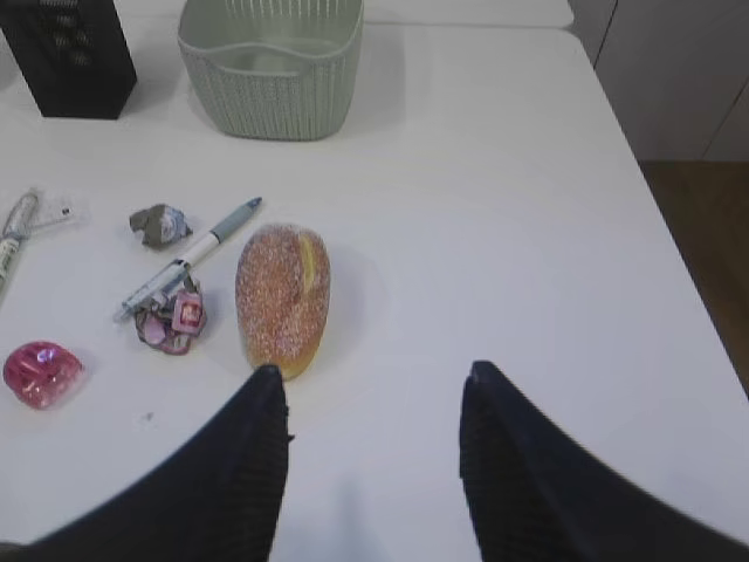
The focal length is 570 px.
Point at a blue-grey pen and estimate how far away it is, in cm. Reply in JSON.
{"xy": [176, 272], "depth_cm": 42.5}
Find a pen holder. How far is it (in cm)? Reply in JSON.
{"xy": [68, 47], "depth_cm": 49.7}
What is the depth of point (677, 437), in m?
0.364
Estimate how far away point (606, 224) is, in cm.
48.3
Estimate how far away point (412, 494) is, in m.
0.336
